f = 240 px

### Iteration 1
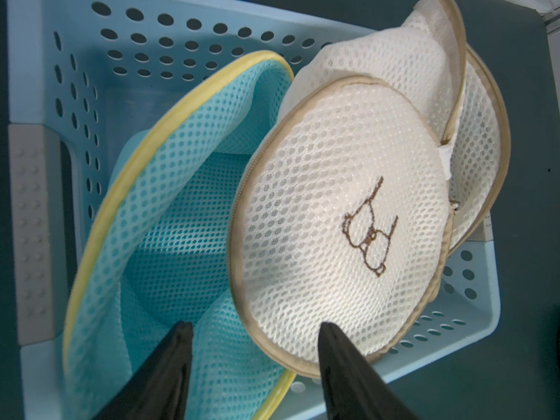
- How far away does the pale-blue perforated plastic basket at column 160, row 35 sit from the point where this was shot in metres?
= 0.124

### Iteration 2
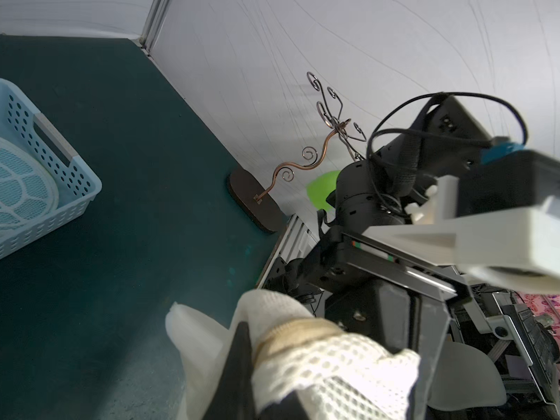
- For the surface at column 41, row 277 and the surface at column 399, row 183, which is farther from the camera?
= surface at column 41, row 277
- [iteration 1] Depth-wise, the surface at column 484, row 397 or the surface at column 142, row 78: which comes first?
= surface at column 142, row 78

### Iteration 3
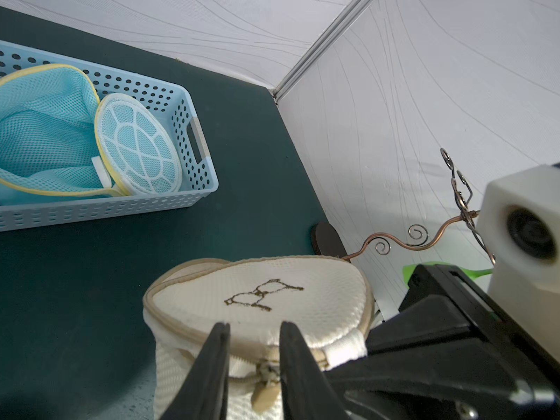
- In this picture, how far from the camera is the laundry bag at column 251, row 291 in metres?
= 0.151
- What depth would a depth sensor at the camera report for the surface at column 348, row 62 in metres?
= 0.722
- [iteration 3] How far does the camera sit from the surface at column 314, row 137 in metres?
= 0.820

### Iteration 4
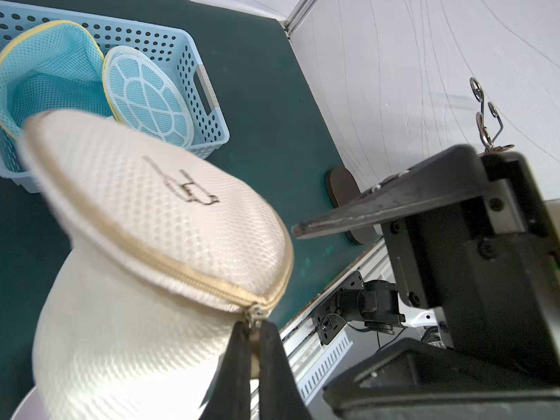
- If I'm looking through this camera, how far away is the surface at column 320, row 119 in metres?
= 0.729
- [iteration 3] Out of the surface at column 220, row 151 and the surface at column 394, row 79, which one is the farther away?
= surface at column 394, row 79
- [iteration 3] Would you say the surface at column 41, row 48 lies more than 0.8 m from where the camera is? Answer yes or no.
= No

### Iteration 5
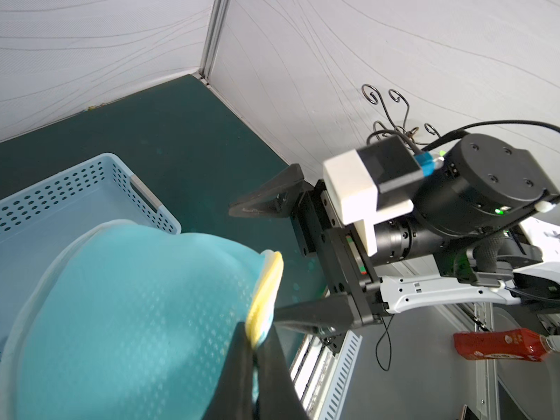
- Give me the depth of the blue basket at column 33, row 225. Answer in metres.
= 0.375
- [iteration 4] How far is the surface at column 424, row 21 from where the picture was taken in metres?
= 0.575
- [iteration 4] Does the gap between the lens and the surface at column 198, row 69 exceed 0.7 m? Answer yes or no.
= No
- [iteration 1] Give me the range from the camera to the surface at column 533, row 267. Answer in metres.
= 0.400
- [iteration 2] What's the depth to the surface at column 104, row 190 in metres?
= 0.413
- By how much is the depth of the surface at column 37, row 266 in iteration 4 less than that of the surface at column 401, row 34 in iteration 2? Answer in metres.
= 0.265
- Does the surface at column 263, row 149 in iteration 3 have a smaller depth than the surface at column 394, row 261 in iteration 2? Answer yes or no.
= No
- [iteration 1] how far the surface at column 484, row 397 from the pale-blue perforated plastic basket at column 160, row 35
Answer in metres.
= 0.494
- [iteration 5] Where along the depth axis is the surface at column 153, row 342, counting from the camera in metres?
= 0.107
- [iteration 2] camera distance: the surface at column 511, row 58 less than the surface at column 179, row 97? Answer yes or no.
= Yes
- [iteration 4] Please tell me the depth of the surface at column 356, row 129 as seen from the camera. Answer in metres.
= 0.750
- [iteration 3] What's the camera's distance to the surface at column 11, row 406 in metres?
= 0.214
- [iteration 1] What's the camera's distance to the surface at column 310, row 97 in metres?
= 0.106
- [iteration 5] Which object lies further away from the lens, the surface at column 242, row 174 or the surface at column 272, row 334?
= surface at column 242, row 174
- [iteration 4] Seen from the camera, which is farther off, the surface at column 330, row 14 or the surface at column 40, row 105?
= surface at column 330, row 14
